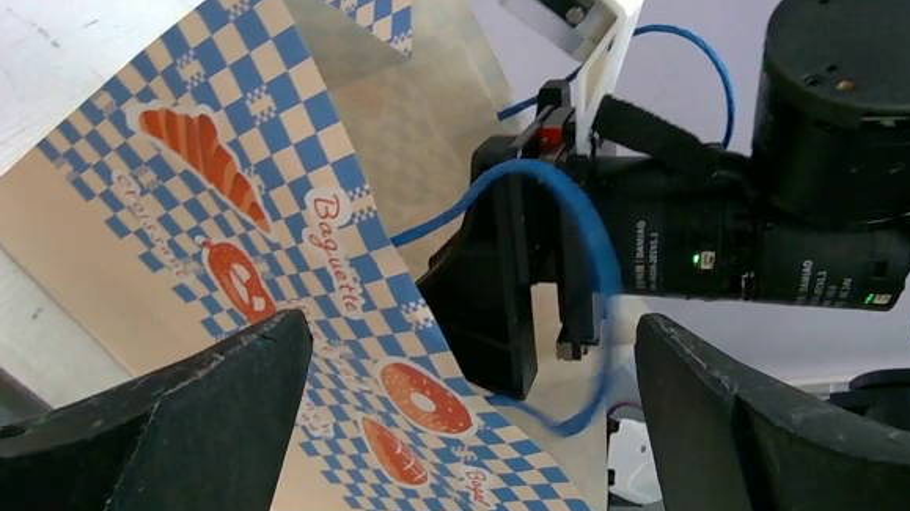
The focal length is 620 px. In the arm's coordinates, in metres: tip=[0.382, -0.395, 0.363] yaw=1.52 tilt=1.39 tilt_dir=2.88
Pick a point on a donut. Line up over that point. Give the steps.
Donut: pixel (425, 400)
Going straight down, the gripper lands at: (37, 433)
Offset right in the picture: about 0.083 m
Offset up in the picture: about 0.004 m
Picture right, in the arm's axes = (cos(yaw), sin(yaw)) = (cos(1.52), sin(1.52)) = (0.051, 0.999)
Picture up, in the arm's axes = (-sin(yaw), cos(yaw)) = (-0.999, 0.051)
Move = offset right * picture right + offset up * picture up = 0.083 * (0.051, 0.999) + 0.004 * (-0.999, 0.051) = (0.000, 0.083) m
Goal = tip + move = (0.382, -0.395) + (0.000, 0.083) = (0.382, -0.312) m
Length of the move = sqrt(0.000^2 + 0.083^2) = 0.083 m
Lined up before moving (within 0.02 m)? 0.083 >= 0.02, so no
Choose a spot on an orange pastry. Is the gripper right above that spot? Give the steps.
Orange pastry: pixel (190, 136)
Going straight down, the gripper lands at: (37, 433)
Offset right in the picture: about -0.028 m (as if seen from straight overhead; perspective puts the point's pixel right of the landing spot)
Offset up in the picture: about 0.097 m
Picture right, in the arm's axes = (cos(yaw), sin(yaw)) = (cos(1.52), sin(1.52)) = (0.051, 0.999)
Picture up, in the arm's axes = (-sin(yaw), cos(yaw)) = (-0.999, 0.051)
Move = offset right * picture right + offset up * picture up = -0.028 * (0.051, 0.999) + 0.097 * (-0.999, 0.051) = (-0.098, -0.023) m
Goal = tip + move = (0.382, -0.395) + (-0.098, -0.023) = (0.284, -0.418) m
Length of the move = sqrt((-0.098)^2 + (-0.023)^2) = 0.101 m
Lined up (within 0.02 m)? 0.101 >= 0.02, so no
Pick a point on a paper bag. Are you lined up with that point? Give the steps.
Paper bag: pixel (200, 202)
Going straight down, the gripper lands at: (37, 433)
Offset right in the picture: about -0.010 m (as if seen from straight overhead; perspective puts the point's pixel right of the landing spot)
Offset up in the picture: about 0.082 m
Picture right, in the arm's axes = (cos(yaw), sin(yaw)) = (cos(1.52), sin(1.52)) = (0.051, 0.999)
Picture up, in the arm's axes = (-sin(yaw), cos(yaw)) = (-0.999, 0.051)
Move = offset right * picture right + offset up * picture up = -0.010 * (0.051, 0.999) + 0.082 * (-0.999, 0.051) = (-0.082, -0.006) m
Goal = tip + move = (0.382, -0.395) + (-0.082, -0.006) = (0.300, -0.401) m
Length of the move = sqrt((-0.082)^2 + (-0.006)^2) = 0.082 m
Lined up (within 0.02 m)? 0.082 >= 0.02, so no
